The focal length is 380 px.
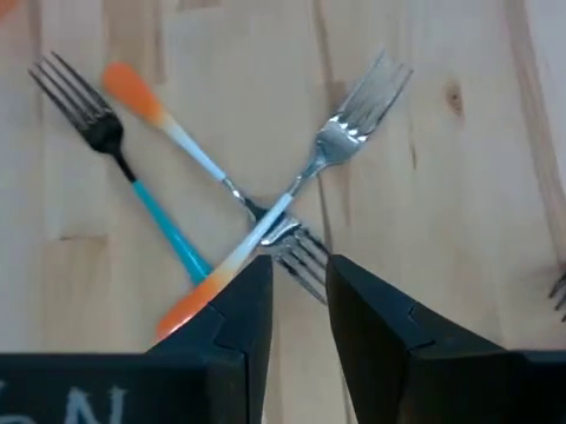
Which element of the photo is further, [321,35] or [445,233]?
[321,35]

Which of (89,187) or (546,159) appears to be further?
(89,187)

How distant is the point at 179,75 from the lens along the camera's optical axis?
242 millimetres

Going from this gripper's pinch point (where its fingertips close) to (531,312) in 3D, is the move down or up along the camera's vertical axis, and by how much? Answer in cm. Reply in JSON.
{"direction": "down", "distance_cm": 3.6}

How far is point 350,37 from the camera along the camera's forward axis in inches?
9.24

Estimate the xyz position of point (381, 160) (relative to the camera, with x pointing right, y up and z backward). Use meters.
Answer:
(0.057, 0.030, -0.224)

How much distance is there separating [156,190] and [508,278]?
208 mm

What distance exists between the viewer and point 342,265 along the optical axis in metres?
0.099

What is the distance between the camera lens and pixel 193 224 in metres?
0.230

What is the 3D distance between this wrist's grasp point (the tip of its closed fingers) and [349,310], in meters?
0.024

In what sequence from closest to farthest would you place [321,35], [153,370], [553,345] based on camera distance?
1. [153,370]
2. [553,345]
3. [321,35]

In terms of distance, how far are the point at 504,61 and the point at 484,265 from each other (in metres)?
0.118

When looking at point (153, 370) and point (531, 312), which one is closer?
point (153, 370)

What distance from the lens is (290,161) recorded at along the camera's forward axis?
229mm

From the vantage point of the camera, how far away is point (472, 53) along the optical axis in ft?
0.743

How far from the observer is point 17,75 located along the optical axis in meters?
0.254

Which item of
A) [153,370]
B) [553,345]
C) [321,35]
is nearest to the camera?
[153,370]

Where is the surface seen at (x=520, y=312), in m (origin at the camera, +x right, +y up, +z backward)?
(0.126, -0.054, -0.208)

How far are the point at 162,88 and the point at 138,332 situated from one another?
5.97 inches

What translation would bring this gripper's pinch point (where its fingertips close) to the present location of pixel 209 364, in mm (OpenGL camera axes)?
(-14, 4, 75)

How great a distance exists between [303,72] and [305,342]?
0.159 metres

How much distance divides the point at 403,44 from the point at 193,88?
131 millimetres

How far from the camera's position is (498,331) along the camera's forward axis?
0.682 ft

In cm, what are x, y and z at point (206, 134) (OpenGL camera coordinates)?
(-4.7, 4.8, -23.6)

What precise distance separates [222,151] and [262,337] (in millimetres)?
177

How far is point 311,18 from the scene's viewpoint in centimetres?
23.9

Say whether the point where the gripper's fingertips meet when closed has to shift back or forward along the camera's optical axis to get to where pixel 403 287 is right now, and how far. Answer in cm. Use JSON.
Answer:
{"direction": "forward", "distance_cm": 10.5}
